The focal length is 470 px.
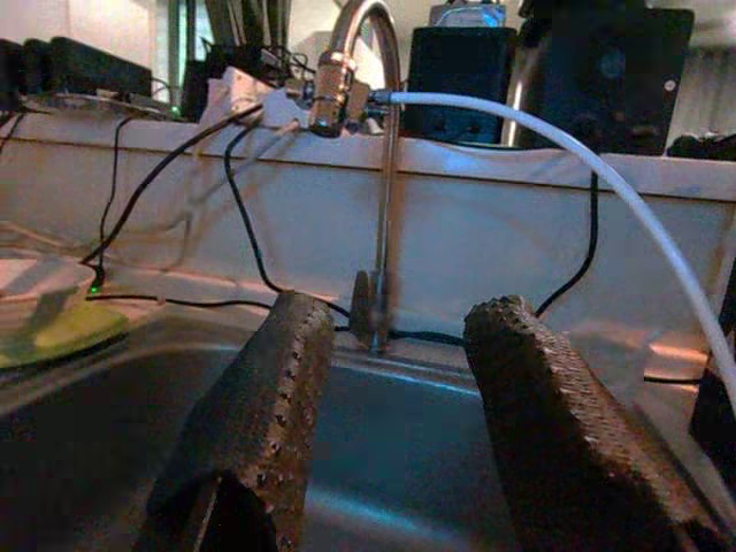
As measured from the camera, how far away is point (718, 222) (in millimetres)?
455

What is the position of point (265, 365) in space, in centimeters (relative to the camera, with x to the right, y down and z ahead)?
(-1.6, 1.5, 7.3)

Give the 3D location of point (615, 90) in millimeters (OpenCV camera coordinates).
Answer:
(275, -197, 502)

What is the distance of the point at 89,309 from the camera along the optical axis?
1.706 feet

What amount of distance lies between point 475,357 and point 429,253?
44.0 centimetres

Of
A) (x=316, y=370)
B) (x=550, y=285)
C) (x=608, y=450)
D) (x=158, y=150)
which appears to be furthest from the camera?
(x=158, y=150)

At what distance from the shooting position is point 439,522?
18.37 inches

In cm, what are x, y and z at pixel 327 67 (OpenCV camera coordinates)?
(-2.4, -13.2, 30.0)

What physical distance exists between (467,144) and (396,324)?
0.727 ft

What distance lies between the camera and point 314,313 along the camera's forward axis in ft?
0.31

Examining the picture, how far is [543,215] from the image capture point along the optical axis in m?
0.49

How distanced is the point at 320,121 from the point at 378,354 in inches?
11.46

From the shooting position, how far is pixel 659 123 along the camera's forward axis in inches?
19.48

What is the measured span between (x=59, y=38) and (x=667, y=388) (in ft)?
2.94

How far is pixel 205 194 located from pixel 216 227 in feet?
0.14

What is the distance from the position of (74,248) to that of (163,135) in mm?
227

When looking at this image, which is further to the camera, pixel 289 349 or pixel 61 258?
pixel 61 258

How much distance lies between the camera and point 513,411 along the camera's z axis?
0.08m

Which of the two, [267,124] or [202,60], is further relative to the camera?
[202,60]

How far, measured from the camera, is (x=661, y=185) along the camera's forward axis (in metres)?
0.45

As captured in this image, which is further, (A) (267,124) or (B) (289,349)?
(A) (267,124)

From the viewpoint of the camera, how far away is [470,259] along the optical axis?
52.5 centimetres

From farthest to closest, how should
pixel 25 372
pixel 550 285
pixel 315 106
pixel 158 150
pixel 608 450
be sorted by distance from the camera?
1. pixel 158 150
2. pixel 550 285
3. pixel 25 372
4. pixel 315 106
5. pixel 608 450
